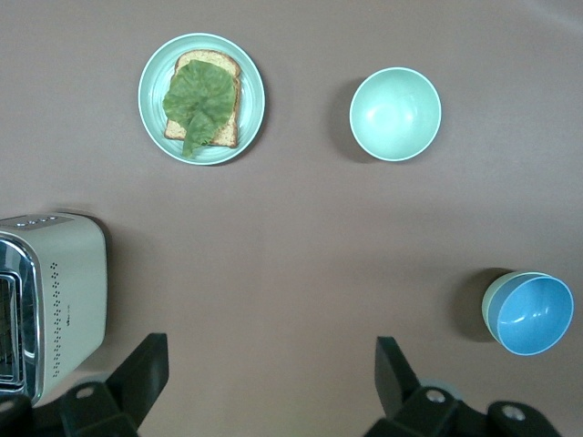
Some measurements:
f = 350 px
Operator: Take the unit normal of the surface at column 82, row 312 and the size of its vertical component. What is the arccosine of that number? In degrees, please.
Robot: 90 deg
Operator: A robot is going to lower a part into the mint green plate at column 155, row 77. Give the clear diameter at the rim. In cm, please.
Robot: 19.0 cm
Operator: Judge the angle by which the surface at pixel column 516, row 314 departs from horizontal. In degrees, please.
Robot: 15 deg
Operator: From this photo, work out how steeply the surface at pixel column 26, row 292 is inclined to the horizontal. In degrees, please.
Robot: 3 deg
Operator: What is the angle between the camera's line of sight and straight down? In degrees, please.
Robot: 8 deg
